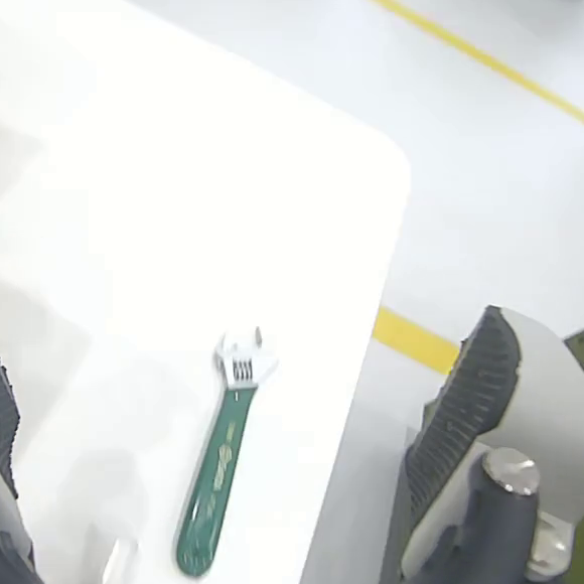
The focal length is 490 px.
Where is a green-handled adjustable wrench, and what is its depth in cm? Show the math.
Pixel: (220, 457)
Opposite edges: (198, 578), (251, 327)
Span in the image = √((251 - 198)² + (578 - 327)²) = 257 px
Actual span ≈ 15.6 cm
Distance from the camera = focal length × actual span / span in the image = 490 × 15.6 / 257 = 29.7 cm
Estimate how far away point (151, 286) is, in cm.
33.0
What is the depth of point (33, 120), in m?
0.37
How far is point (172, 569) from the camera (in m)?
0.26
